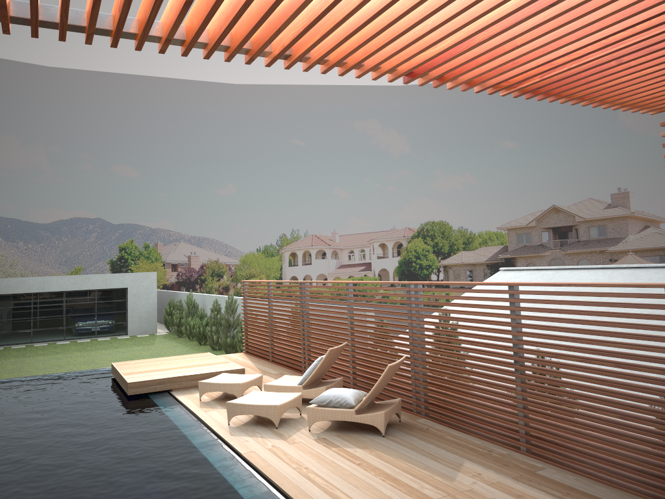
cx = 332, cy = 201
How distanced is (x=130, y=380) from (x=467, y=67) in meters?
8.44

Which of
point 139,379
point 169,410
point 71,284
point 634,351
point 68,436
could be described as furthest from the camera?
point 71,284

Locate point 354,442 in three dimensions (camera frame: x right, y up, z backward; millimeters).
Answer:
(246, -2732, -6496)

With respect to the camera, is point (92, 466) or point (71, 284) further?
point (71, 284)

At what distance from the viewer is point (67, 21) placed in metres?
2.44

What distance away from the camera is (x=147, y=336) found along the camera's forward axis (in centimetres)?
2510

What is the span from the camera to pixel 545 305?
14.2m

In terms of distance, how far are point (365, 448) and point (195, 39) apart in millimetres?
5076

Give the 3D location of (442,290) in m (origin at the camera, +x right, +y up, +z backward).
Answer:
(1.35, -1.09, -7.06)

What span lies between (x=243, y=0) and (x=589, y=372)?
4.54 metres

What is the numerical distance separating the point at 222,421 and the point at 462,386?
3.23 meters

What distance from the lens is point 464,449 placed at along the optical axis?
240 inches

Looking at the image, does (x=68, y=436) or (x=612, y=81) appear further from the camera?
(x=68, y=436)

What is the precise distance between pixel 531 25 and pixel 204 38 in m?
1.58

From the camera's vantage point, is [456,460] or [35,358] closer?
[456,460]

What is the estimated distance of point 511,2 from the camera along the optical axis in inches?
100

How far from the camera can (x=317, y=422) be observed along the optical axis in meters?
7.40

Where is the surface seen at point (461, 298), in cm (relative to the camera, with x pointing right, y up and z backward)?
(152, -114, -675)

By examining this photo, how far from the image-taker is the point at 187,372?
10.1 metres

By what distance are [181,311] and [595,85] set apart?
22337 millimetres

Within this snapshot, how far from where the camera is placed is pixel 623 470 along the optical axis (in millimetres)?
4849

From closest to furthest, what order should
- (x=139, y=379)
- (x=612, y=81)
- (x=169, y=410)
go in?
(x=612, y=81)
(x=169, y=410)
(x=139, y=379)

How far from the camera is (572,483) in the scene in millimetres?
5072
